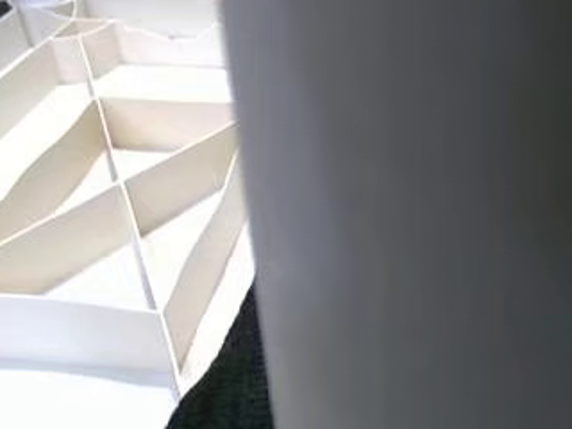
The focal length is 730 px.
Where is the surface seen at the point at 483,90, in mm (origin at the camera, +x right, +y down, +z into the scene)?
(14, -9, 49)

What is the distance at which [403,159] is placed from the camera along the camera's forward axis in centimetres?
5.5

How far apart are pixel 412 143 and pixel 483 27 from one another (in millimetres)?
10

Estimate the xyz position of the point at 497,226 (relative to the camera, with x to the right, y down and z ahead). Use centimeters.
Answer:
(1.6, 0.1, 5.2)

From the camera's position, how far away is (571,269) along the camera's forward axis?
2.05 inches

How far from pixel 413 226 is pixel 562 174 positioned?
13 millimetres

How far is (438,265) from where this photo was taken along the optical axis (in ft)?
0.192

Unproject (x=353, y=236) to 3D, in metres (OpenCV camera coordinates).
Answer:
(0.006, 0.002, 0.061)

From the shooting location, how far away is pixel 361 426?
0.221 feet

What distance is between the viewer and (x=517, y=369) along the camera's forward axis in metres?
0.062

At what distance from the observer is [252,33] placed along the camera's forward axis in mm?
60

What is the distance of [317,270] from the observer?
0.213 ft

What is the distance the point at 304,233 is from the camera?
0.065 m

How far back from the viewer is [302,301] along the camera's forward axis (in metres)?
0.067
